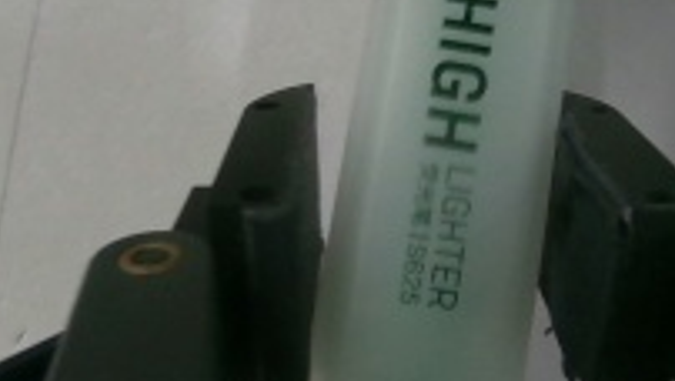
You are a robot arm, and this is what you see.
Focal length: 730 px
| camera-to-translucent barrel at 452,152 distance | 2.9 inches |
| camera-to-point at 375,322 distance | 2.8 inches |
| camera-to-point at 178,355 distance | 2.1 inches |
